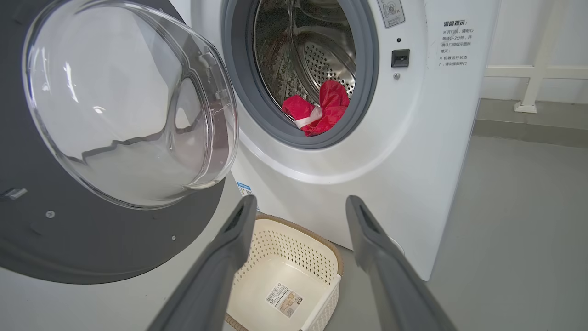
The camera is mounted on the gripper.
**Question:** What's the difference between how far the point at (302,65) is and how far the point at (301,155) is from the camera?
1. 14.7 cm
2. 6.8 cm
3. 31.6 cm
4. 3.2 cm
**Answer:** 1

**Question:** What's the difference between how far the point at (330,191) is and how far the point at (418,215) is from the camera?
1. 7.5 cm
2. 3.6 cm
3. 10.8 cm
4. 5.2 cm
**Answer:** 3

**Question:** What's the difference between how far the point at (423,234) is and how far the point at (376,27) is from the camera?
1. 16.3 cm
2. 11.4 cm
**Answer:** 2

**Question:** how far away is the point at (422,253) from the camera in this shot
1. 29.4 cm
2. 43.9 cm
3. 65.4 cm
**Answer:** 2

